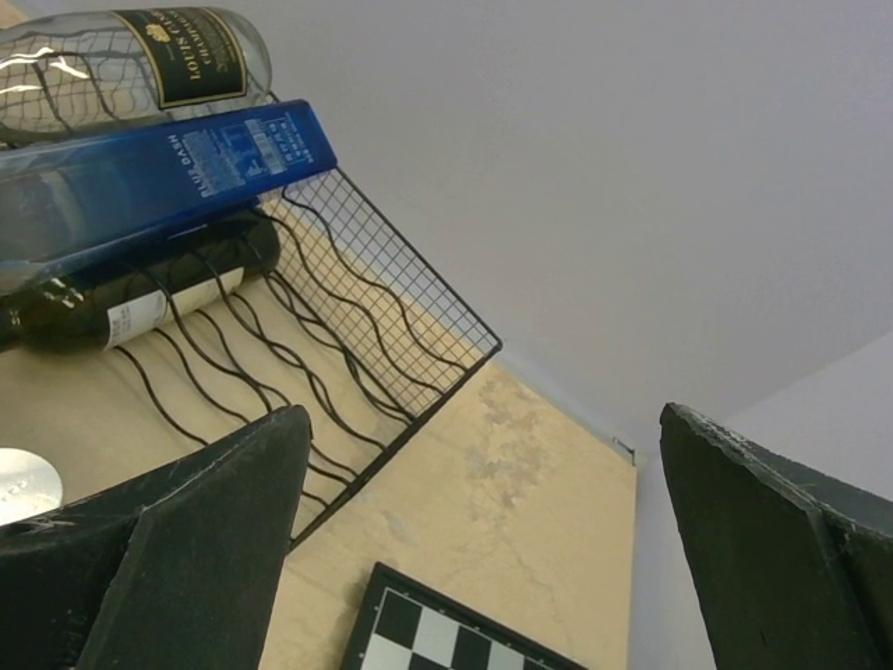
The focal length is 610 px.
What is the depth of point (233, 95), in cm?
45.6
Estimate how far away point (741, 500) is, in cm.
11.1
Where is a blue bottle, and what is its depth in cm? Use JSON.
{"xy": [10, 217], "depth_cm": 30.5}
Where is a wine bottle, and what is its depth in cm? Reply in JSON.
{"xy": [69, 76], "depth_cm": 36.4}
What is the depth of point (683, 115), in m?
0.557
